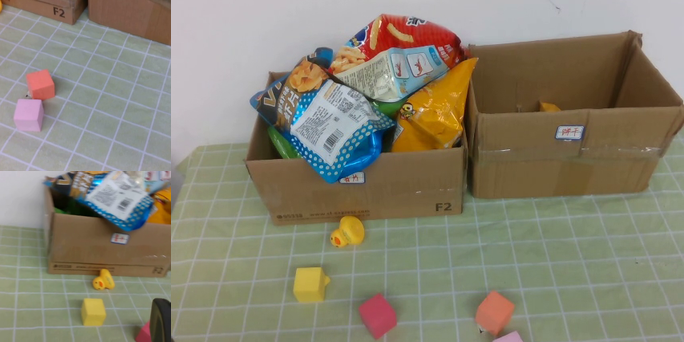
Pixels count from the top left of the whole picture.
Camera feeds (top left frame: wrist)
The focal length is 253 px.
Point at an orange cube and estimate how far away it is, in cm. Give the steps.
Position in the image: (40, 84)
Edge pixels: (37, 71), (44, 99)
Size in pixels = √((44 - 37)² + (99 - 71)²) = 29 px
Real size ≈ 5.0 cm
Depth = focal length × real size / size in pixels = 253 × 5.0 / 29 = 43.6 cm
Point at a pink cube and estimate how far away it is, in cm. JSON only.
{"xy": [29, 114], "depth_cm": 37.2}
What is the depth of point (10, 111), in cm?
41.2
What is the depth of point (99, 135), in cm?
39.7
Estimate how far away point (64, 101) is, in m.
0.43
